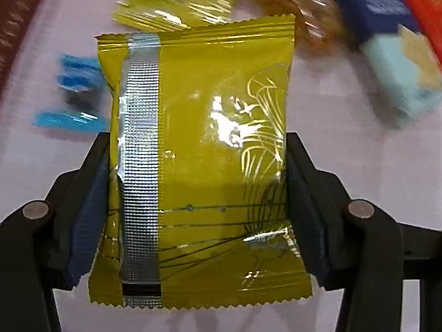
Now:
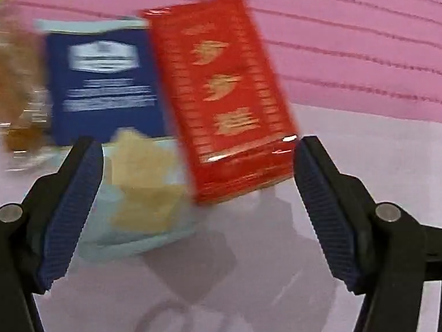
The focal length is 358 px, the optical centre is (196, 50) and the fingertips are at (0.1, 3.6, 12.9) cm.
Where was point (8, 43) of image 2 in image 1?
out of view
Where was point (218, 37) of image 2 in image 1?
out of view
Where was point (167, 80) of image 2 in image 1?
out of view
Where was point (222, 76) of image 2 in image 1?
out of view
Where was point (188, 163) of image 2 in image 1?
[433, 50]
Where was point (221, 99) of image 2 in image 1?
[439, 11]
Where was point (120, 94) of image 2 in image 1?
[391, 4]
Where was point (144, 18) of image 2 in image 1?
out of view
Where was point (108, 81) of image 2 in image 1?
out of view
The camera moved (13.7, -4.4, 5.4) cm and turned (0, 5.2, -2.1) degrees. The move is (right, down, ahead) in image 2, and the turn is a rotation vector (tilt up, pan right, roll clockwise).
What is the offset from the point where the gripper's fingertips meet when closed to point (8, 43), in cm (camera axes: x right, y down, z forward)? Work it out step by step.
In image 1: out of view, so can't triangulate
Estimated depth ≈ 16.5 cm
Right of the camera ≈ -9.7 cm
Down from the camera ≈ -0.4 cm
From the fingertips = (right, down, depth) - fingertips = (-9.7, -0.4, 16.5) - (0.1, 3.6, 12.9) = (-9.8, -4.0, 3.6) cm
Would closing now pinch that exact spot? no
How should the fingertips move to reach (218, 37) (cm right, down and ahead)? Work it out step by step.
In image 1: out of view, so can't triangulate
Estimated depth ≈ 17.9 cm
Right of the camera = (x - centre x) * depth / focal length = (218 - 196) * 17.9 / 358 = 1.1 cm
Down from the camera = (y - centre y) * depth / focal length = (37 - 50) * 17.9 / 358 = -0.7 cm
From the fingertips = (right, down, depth) - fingertips = (1.1, -0.7, 17.9) - (0.1, 3.6, 12.9) = (1.0, -4.3, 5.0) cm
Would closing now pinch that exact spot? no
